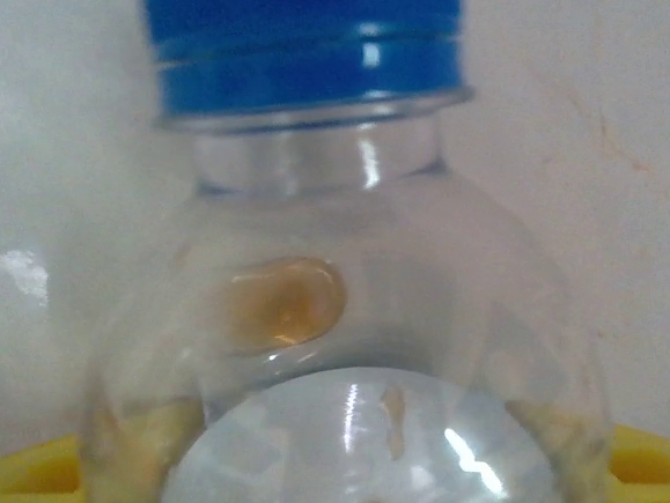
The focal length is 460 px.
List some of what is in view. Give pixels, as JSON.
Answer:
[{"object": "clear blue-capped bottle", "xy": [354, 312]}]

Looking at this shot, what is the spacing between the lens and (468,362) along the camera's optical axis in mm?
101

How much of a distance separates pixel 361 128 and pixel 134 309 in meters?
0.05

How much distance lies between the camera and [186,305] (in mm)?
85

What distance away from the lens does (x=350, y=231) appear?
0.09m

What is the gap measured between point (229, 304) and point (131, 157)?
0.03 meters

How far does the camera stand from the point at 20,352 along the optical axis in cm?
8.1

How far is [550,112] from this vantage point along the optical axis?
8.7 cm

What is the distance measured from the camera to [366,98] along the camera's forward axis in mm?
81

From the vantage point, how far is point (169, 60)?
0.07 meters

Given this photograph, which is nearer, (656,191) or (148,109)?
(148,109)

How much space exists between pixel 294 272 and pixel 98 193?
0.117 feet

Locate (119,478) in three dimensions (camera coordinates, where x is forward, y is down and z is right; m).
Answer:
(0.065, 0.033, -0.031)

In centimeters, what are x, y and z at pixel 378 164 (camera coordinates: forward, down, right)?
(8.7, -1.7, 0.8)

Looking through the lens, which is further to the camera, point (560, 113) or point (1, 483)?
point (560, 113)

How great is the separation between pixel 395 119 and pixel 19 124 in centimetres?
6.1

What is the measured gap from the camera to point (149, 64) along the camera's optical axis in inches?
2.80
